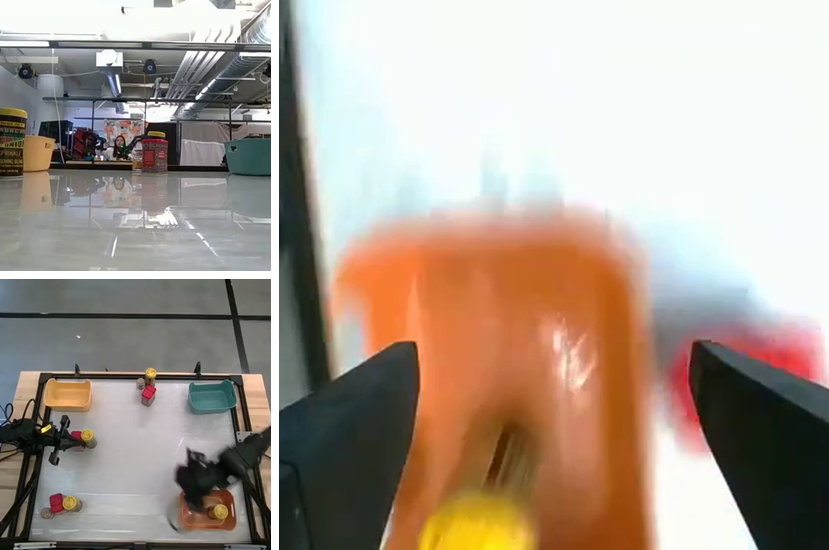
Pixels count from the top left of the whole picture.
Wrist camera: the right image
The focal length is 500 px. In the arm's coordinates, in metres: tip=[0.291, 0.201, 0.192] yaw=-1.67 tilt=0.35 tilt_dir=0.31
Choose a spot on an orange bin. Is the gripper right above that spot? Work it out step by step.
Orange bin: at (504, 323)
Going straight down, the gripper lands at: (575, 296)
Offset right in the picture ≈ -0.043 m
Offset up in the picture ≈ -0.018 m
Picture right, in the arm's axes = (cos(yaw), sin(yaw)) = (cos(-1.67), sin(-1.67)) = (-0.099, -0.995)
Picture up, in the arm's axes = (-sin(yaw), cos(yaw)) = (0.995, -0.099)
Move = offset right × picture right + offset up × picture up = -0.043 × (-0.099, -0.995) + (-0.018) × (0.995, -0.099) = (-0.014, 0.045) m
Goal = tip + move = (0.291, 0.201) + (-0.014, 0.045) = (0.277, 0.246) m
Distance to move = √((-0.014)² + 0.045²) = 0.047 m
Lined up (within 0.02 m)? 0.047 ≥ 0.02, so no
